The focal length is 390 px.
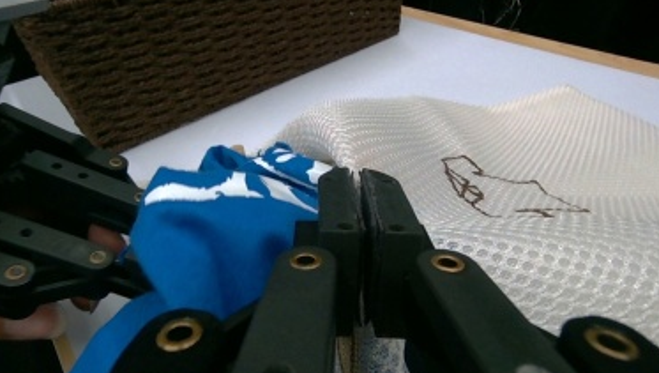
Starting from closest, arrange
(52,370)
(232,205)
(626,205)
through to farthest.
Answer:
(232,205), (52,370), (626,205)

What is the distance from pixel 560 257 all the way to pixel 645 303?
25 millimetres

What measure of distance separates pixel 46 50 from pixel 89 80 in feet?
0.10

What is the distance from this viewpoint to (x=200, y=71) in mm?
335

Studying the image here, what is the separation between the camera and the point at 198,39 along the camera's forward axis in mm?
321

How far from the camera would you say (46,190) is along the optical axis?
0.15 metres

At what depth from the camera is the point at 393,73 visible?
0.41 meters

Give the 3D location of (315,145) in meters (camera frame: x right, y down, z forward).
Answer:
(-0.007, -0.019, 0.179)

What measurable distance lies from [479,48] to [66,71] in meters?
0.41

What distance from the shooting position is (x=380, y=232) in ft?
0.26

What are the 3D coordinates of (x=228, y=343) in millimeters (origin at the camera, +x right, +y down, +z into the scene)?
(-16, 25, 60)

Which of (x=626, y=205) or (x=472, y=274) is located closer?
(x=472, y=274)

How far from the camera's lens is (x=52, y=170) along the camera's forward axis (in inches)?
5.75

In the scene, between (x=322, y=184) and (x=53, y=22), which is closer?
(x=322, y=184)

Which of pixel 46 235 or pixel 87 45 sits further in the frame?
pixel 87 45

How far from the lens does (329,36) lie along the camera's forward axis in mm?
413

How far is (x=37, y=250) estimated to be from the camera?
4.81 inches

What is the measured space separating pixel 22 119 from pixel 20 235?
5.6 cm

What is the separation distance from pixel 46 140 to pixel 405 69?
34.0 centimetres

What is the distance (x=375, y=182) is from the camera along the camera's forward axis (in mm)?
104

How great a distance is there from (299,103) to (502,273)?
0.28 m

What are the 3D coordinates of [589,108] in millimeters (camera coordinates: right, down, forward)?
(213, -64, 317)

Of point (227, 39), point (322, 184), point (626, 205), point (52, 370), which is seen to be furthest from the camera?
point (227, 39)
